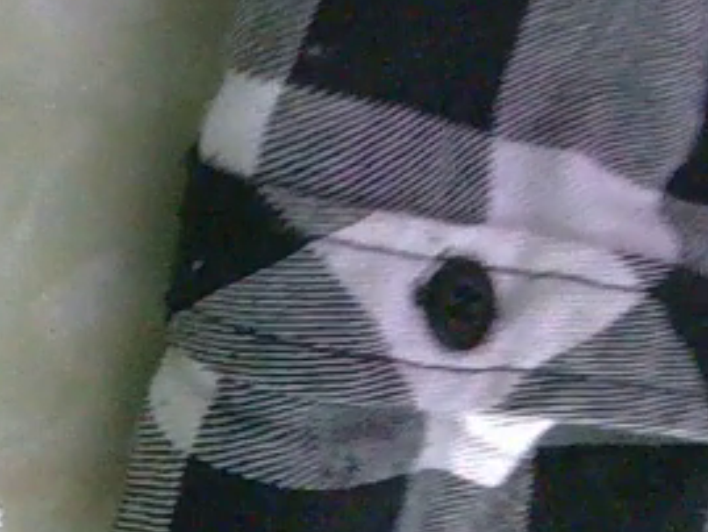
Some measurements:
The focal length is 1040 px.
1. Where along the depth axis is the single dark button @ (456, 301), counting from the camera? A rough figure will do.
6 inches
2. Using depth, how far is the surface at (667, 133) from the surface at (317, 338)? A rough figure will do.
3 inches
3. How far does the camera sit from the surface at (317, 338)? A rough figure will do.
5 inches
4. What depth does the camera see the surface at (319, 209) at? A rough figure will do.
5 inches
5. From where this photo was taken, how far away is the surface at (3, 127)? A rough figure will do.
5 inches
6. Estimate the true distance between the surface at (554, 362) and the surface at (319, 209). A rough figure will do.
2 inches
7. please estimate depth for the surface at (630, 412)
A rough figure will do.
6 inches
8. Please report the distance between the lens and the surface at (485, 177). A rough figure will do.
6 inches
